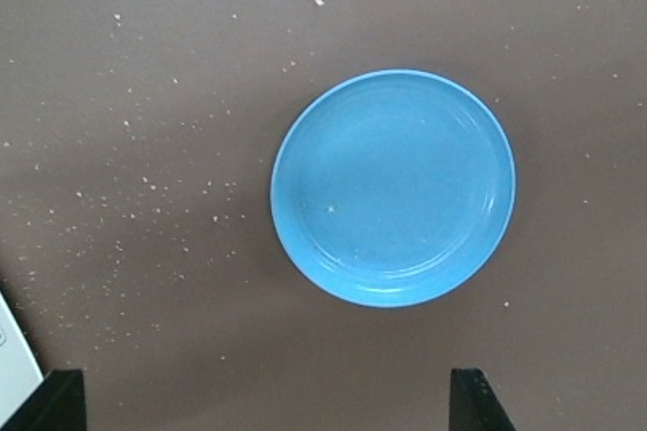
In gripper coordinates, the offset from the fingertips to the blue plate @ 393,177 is 79 mm to the right, 8 mm up and 349 mm forward.
